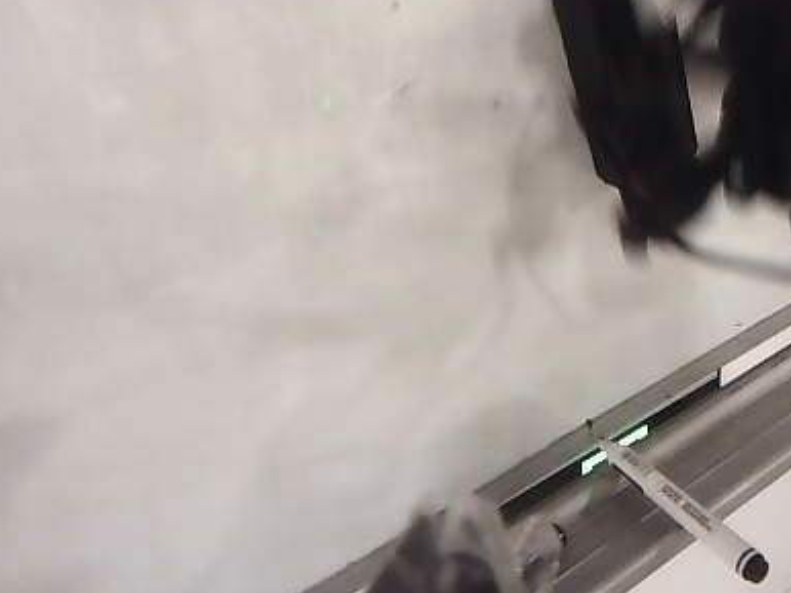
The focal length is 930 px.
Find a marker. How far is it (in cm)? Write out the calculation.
Location: (667, 497)
Edge pixels: (599, 438), (763, 575)
Span in the image = sqrt((763 - 599)**2 + (575 - 438)**2) = 214 px
True span ~ 12.0 cm
Depth = focal length * true span / span in the image = 930 * 12.0 / 214 = 52.1 cm
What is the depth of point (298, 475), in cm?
42.1
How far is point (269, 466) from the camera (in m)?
0.409
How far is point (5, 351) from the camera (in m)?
0.317
